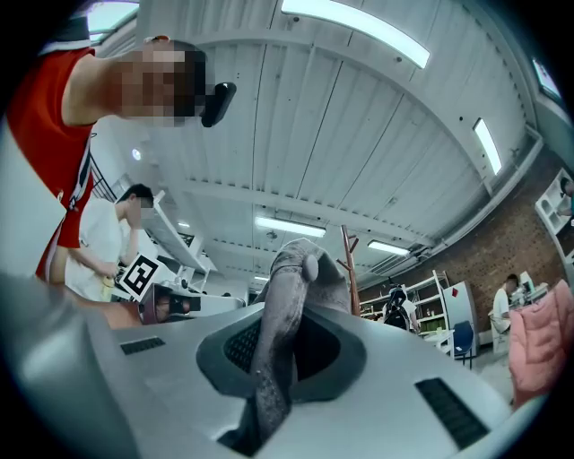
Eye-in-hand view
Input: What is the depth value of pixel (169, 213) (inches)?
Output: 117.3 in
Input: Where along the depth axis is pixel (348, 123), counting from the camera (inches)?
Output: 47.1 in
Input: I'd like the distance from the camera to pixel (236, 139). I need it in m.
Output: 1.447 m
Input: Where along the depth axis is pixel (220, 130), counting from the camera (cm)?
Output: 134.5 cm
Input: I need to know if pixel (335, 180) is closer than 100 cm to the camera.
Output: No
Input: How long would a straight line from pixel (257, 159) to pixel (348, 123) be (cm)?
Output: 118.9 cm
